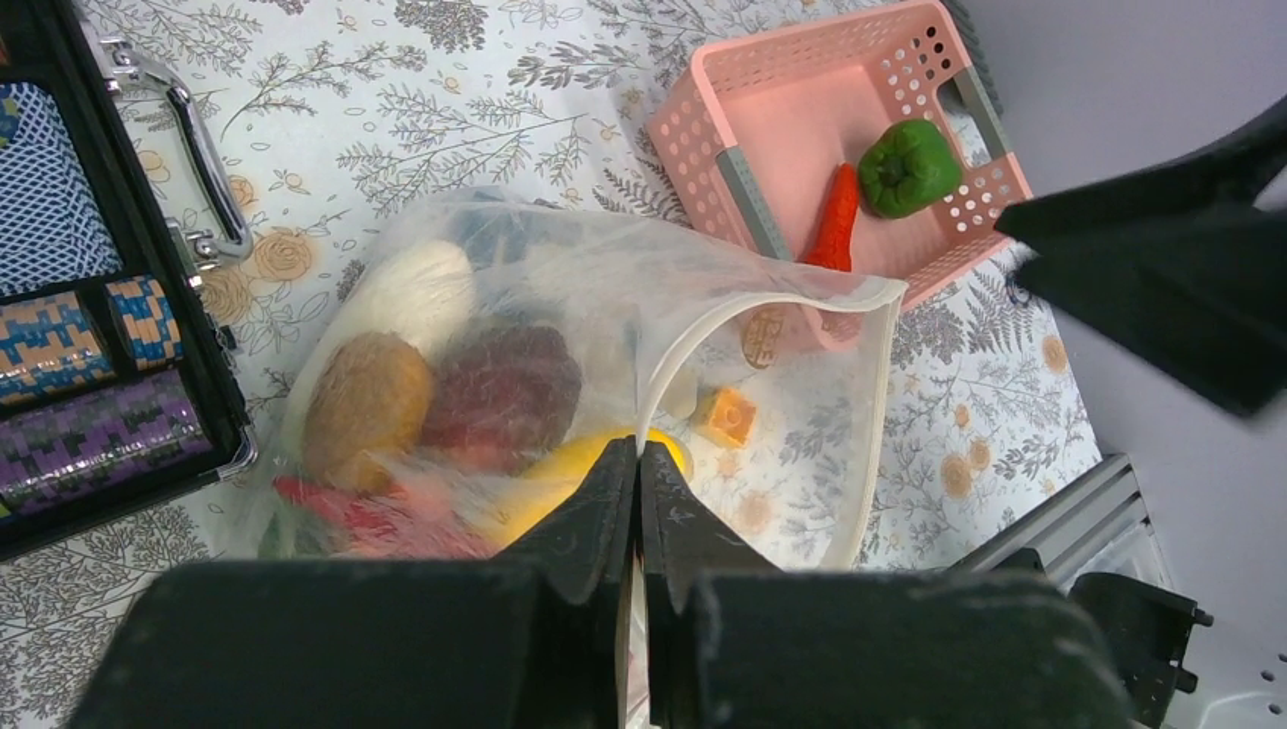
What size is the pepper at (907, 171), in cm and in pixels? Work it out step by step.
True size ≈ 6.9 cm
Opposite edges: (887, 130), (925, 206)
Size in the image = sqrt((925 - 887)^2 + (206 - 130)^2) = 85 px
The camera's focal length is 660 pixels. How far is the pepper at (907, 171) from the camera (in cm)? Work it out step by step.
Depth = focal length * true size / size in the image = 660 * 6.9 / 85 = 53.6 cm
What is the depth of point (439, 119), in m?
0.40
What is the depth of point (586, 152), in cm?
44.5
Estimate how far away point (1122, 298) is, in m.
0.20
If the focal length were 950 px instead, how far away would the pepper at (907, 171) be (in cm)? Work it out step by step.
Depth = focal length * true size / size in the image = 950 * 6.9 / 85 = 77.1 cm
